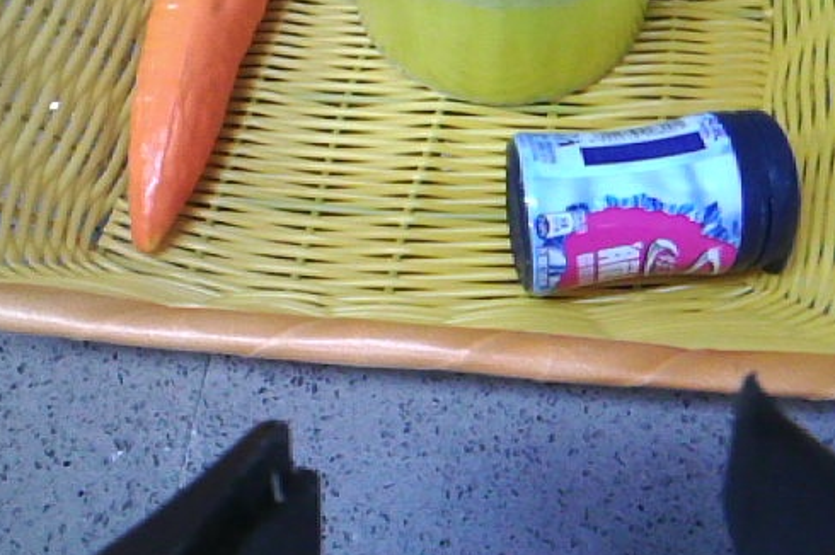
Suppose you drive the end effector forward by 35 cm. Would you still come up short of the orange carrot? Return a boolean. False
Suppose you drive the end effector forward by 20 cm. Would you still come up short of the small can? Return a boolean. False
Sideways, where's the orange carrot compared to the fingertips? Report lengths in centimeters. 10.2 left
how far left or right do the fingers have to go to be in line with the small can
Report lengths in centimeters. 3.7 right
